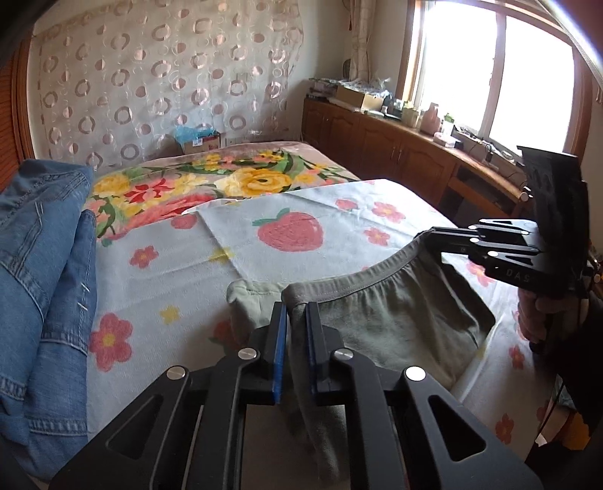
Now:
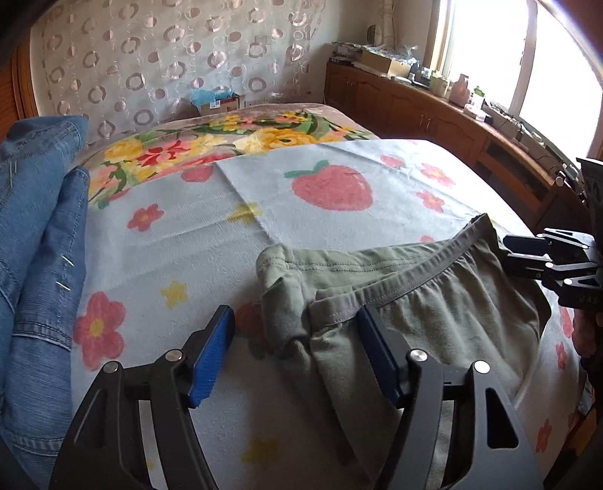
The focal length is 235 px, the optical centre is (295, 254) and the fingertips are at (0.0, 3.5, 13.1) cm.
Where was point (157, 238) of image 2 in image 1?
[155, 274]
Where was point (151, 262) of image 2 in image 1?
[150, 291]
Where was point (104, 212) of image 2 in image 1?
[108, 250]
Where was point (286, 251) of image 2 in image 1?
[247, 283]
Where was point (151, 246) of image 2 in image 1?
[150, 279]
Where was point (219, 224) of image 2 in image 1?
[202, 264]
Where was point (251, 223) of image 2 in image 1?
[226, 263]
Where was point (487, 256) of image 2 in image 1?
[430, 266]
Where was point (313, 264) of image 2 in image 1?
[269, 290]
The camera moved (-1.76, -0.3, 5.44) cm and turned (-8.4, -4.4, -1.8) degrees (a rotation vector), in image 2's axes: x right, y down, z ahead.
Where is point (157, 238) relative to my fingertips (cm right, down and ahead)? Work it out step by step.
In image 1: (155, 274)
Lens distortion: too large to triangulate
Estimated depth: about 15.4 cm
Right of the camera: about -10.3 cm
Down from the camera: about -1.2 cm
From the fingertips = (right, down, depth) - fingertips = (-10.3, -1.2, 15.4) - (0.0, 3.5, 13.1) = (-10.3, -4.7, 2.3) cm
Between the fingers? no
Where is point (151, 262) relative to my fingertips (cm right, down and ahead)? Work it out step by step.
In image 1: (150, 291)
Lens distortion: too large to triangulate
Estimated depth: about 14.1 cm
Right of the camera: about -10.0 cm
Down from the camera: about 0.5 cm
From the fingertips = (right, down, depth) - fingertips = (-10.0, 0.5, 14.1) - (0.0, 3.5, 13.1) = (-10.0, -3.0, 1.0) cm
Between the fingers? no
